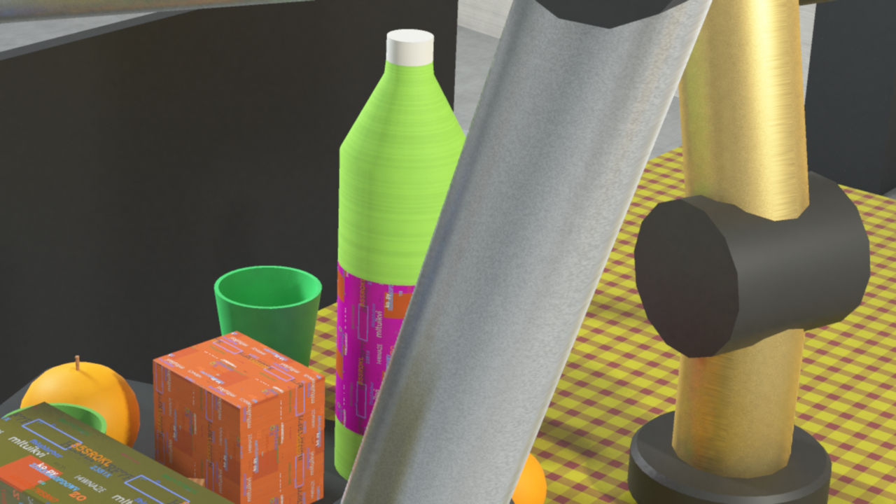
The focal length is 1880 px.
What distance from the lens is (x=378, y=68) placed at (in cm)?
206.7

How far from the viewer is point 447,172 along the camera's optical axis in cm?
121.0

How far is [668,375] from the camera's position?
4.849ft

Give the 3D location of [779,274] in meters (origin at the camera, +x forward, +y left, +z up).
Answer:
(1.186, -0.209, -0.014)

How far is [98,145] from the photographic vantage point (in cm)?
175.9

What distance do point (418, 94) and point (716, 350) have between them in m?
0.250

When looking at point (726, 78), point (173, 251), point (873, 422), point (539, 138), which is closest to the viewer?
point (539, 138)

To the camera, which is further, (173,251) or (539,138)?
(173,251)

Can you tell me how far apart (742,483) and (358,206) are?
314 mm

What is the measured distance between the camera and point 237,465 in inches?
47.78

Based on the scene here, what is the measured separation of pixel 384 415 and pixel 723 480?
1.592 feet

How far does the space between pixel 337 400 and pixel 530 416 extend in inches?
19.79

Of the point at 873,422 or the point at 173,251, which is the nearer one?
the point at 873,422

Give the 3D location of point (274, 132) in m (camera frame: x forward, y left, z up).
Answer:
(1.956, 0.180, 0.124)

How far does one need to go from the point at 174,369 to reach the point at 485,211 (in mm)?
534

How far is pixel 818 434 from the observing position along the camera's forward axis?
1396 mm

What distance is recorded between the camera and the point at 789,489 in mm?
1245

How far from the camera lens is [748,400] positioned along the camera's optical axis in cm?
123.6

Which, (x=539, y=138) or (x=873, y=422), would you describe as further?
(x=873, y=422)

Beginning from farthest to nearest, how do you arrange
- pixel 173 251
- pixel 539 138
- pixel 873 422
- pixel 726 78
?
pixel 173 251, pixel 873 422, pixel 726 78, pixel 539 138

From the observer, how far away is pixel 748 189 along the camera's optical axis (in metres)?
1.192

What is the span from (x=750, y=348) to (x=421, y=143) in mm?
251

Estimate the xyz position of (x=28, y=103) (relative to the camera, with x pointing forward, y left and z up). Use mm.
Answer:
(1677, 374, 132)
